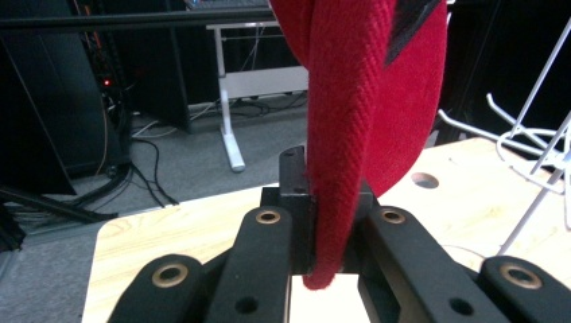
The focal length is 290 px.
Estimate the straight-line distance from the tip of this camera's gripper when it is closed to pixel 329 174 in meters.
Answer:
0.036

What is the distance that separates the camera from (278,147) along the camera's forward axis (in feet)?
5.620

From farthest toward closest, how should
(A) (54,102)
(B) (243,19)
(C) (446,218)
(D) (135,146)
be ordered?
(D) (135,146)
(A) (54,102)
(B) (243,19)
(C) (446,218)

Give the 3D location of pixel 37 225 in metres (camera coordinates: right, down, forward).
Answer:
(-1.021, 0.261, 1.191)

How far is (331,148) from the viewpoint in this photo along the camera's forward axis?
0.238ft

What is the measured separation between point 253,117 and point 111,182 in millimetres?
954

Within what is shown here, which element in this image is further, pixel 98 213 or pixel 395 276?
pixel 98 213

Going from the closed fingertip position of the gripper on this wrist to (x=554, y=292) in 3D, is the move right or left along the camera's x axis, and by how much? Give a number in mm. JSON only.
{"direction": "right", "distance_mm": 39}

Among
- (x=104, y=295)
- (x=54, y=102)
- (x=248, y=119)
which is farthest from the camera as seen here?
(x=248, y=119)

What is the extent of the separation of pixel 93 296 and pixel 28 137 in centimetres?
92.4

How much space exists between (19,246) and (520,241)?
152.5 centimetres

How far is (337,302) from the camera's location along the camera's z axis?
13.71 inches

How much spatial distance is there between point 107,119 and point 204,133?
0.604 metres

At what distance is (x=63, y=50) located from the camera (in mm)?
1099

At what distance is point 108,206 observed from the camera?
1307mm

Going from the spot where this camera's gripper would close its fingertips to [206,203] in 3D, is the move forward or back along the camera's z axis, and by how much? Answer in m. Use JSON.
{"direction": "forward", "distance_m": 0.366}

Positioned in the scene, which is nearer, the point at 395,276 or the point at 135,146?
the point at 395,276

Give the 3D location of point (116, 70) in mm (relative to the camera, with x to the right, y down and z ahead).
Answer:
(-959, -518, 1648)

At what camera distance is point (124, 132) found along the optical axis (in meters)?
1.586

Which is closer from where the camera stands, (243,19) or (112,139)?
(243,19)

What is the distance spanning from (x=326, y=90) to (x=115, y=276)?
41.0 cm

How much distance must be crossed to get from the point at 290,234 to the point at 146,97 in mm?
1864

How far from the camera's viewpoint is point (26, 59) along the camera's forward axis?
1.070m

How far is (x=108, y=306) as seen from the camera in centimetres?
33.8

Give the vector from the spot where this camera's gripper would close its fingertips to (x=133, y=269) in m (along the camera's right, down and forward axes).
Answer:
(-0.207, 0.138, 0.266)

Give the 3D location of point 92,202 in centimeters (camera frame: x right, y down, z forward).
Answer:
(-87.4, 18.4, 131.3)

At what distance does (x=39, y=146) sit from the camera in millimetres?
997
